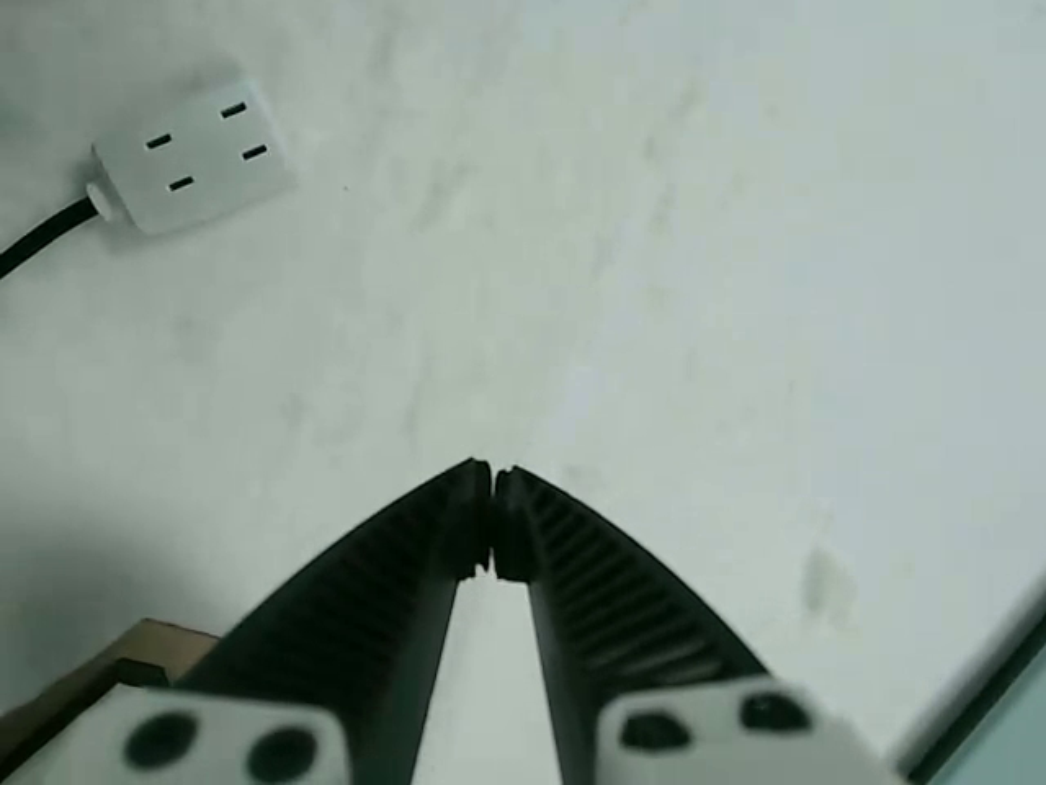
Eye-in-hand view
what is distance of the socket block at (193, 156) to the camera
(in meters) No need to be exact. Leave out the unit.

0.20

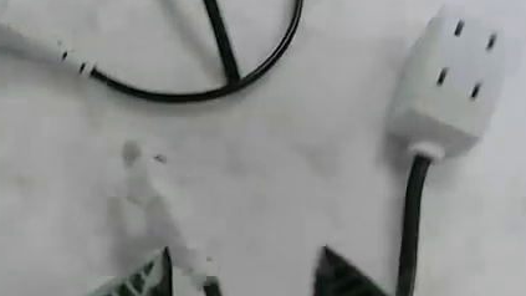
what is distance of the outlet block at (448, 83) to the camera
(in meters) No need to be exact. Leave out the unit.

0.19

